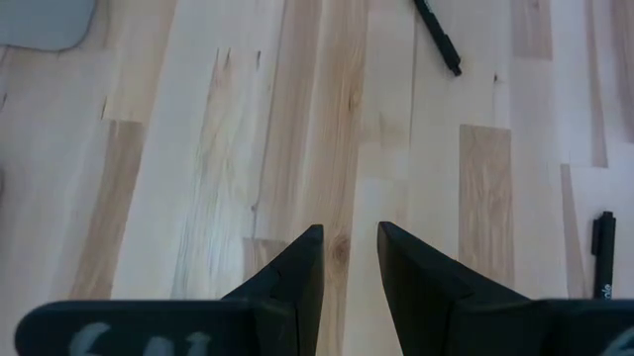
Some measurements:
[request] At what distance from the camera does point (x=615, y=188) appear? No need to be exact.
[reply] 0.27 meters
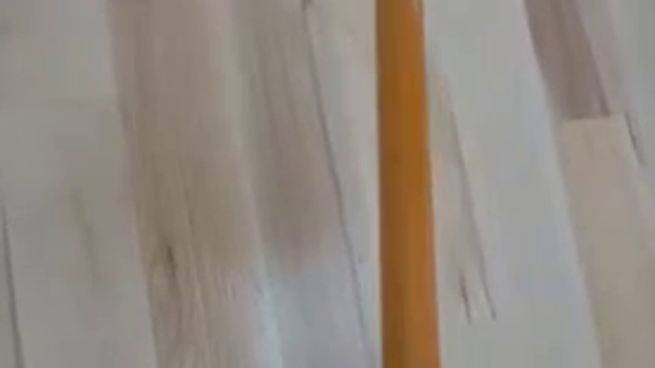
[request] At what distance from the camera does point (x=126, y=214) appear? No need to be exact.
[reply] 0.27 meters
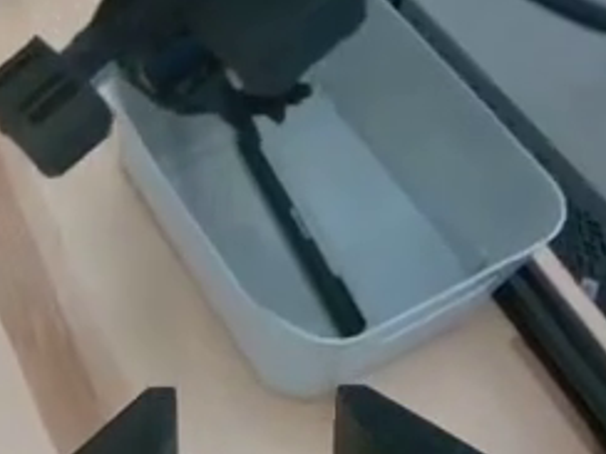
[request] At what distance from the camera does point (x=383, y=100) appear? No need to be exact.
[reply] 0.43 meters
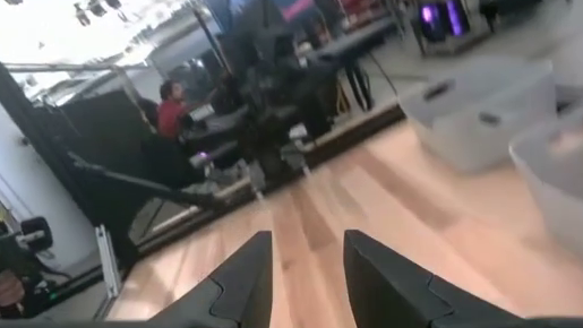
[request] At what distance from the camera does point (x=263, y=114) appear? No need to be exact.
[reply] 0.70 meters
